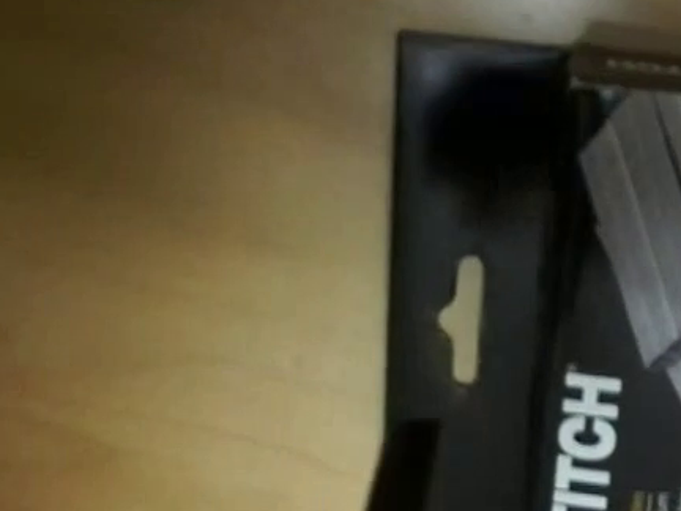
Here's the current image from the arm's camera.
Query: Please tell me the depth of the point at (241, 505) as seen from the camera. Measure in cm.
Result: Close to 25 cm.
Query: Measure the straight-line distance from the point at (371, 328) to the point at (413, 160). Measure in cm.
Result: Straight line: 4 cm.
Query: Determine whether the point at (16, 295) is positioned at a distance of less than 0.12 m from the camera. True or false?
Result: false
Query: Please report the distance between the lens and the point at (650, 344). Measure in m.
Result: It's 0.18 m away.
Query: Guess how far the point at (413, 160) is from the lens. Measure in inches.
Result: I'd say 8 in.
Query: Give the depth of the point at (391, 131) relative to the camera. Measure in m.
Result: About 0.21 m from the camera.
